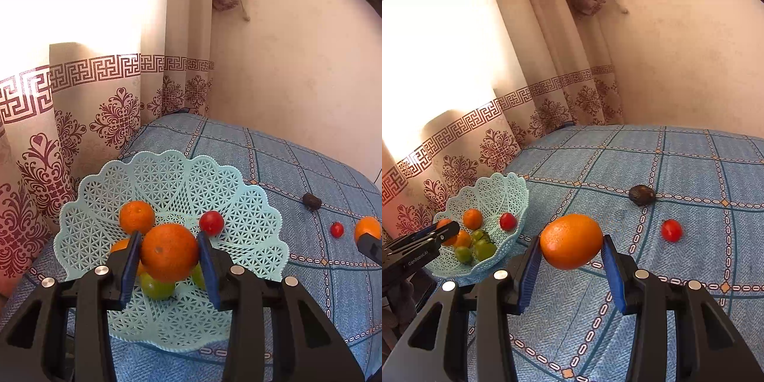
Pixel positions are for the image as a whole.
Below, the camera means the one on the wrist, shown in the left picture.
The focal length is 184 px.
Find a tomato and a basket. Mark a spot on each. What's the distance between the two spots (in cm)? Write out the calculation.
Tomato: pixel (210, 223), depth ≈ 19.2 cm
Basket: pixel (245, 204), depth ≈ 20.1 cm
Gap in the image plane ≈ 4.8 cm
Depth gap = 20.1 - 19.2 = 0.9 cm
Distance = √(gap in the image plane² + depth gap²) = √(4.8² + 0.9²) = 4.9 cm
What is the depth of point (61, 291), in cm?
6.5
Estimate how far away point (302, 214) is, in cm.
24.0
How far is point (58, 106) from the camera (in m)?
0.251
